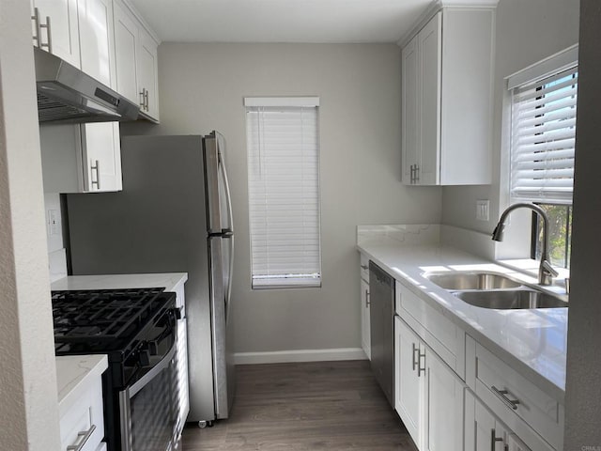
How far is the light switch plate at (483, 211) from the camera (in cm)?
272.1
